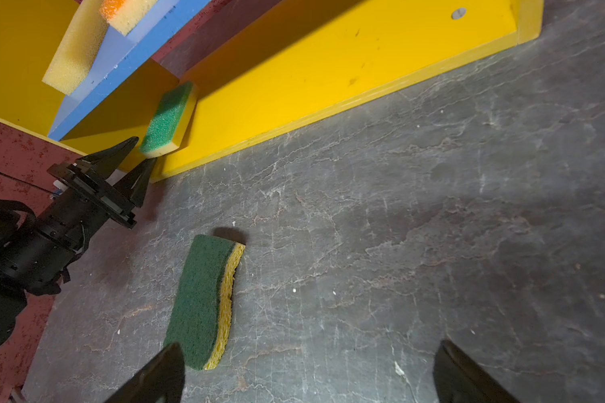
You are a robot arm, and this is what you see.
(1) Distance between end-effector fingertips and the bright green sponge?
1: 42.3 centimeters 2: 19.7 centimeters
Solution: 1: 42.3 centimeters
